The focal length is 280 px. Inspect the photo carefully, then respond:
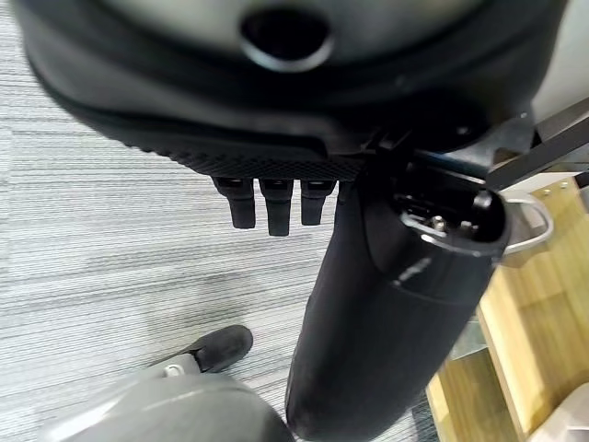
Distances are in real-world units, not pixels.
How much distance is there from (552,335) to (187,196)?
0.64 m

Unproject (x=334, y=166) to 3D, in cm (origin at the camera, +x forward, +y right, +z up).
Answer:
(6.9, 0.7, 1.6)

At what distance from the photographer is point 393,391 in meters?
0.06

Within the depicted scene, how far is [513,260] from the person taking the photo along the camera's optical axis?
39.3 cm

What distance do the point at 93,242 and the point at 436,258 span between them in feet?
1.99

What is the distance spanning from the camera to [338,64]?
0.04 meters

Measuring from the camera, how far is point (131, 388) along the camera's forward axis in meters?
0.27

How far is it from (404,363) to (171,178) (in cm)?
59.8

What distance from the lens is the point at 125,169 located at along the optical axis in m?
0.54

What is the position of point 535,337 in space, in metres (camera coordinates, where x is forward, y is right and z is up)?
(0.370, 0.301, -0.140)

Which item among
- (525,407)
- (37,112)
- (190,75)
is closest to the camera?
(190,75)

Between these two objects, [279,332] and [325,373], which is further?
[279,332]

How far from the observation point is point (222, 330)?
51.9 cm

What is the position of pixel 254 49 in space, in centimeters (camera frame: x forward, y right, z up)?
(4.3, -0.8, 2.8)

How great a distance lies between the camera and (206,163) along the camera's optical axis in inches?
2.87

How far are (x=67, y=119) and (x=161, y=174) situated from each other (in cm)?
19.2

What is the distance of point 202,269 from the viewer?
0.54 m

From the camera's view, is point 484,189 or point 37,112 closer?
point 484,189

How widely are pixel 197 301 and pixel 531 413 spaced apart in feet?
1.74

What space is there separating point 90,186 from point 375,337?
626mm

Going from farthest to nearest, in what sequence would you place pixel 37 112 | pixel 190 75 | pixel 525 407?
pixel 37 112, pixel 525 407, pixel 190 75

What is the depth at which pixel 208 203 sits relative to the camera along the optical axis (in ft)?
1.87
